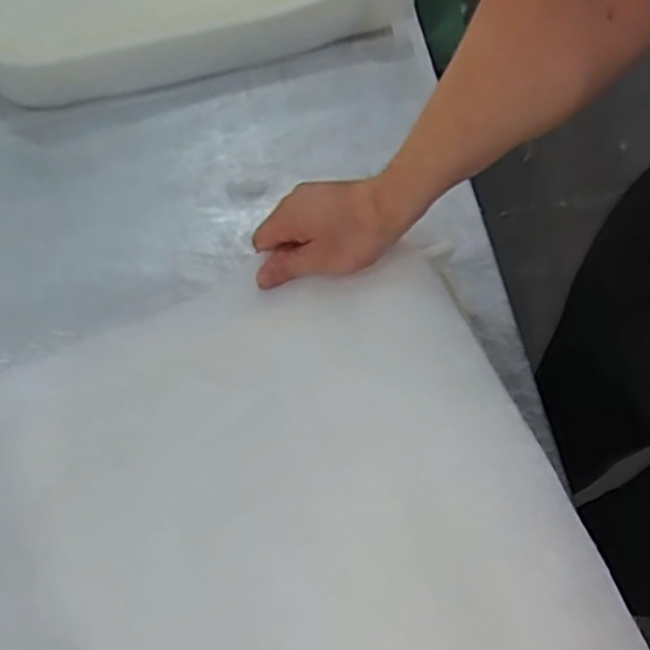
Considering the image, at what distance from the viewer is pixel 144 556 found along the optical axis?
510 mm

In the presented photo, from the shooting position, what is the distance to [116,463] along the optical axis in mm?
530

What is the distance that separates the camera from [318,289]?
1.965ft

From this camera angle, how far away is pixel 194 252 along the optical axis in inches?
27.22

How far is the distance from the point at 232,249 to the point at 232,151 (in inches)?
4.29

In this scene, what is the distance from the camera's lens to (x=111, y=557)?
1.672 ft

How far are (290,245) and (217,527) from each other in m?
0.246

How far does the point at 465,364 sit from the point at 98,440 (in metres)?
0.306

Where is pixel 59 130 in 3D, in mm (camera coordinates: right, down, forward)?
(-268, -185, 739)

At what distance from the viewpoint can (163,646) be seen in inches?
19.09

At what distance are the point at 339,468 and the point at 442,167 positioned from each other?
244mm

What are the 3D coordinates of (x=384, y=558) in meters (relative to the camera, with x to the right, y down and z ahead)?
(0.048, 0.191, 0.515)

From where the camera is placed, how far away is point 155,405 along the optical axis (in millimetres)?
551

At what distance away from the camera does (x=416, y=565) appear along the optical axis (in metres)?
0.511

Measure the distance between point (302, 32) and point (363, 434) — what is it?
0.439m

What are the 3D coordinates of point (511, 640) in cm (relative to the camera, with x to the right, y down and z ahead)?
(14.5, 24.8, 48.3)

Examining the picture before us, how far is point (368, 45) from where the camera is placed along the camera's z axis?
0.790 m
